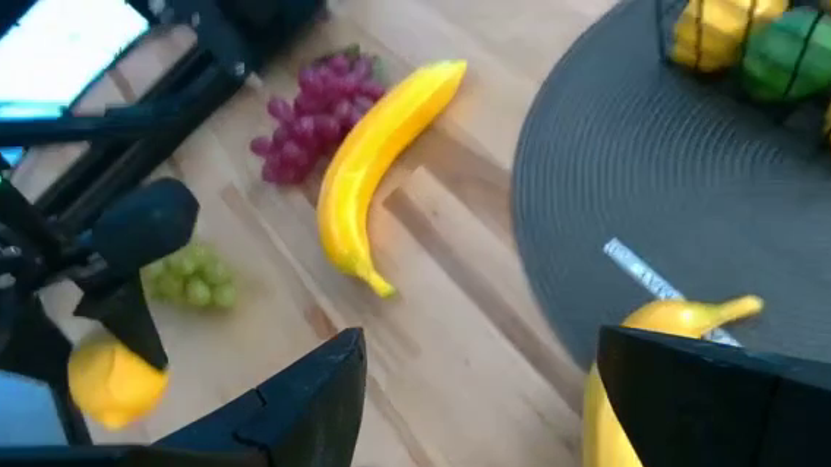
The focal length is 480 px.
Would the green avocado mostly fit inside a crop of the image's right half? Format: JSON
Answer:
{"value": "yes"}
Told to pick the object farther right in the photo, which should the robot choose: the long banana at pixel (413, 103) or the green avocado? Format: JSON
Answer:
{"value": "the green avocado"}
